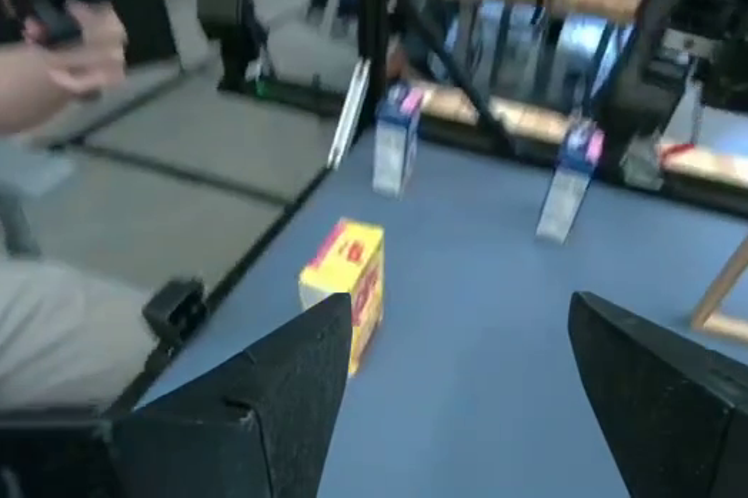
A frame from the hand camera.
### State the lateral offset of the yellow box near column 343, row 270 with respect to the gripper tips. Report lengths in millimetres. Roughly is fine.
Left 73 millimetres.

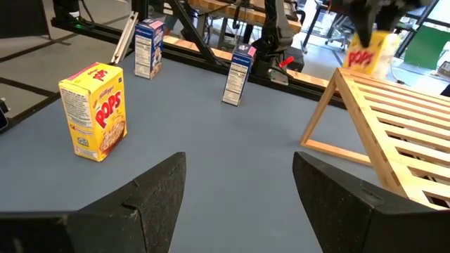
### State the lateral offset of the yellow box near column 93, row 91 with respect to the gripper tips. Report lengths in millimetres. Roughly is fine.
Left 164 millimetres.

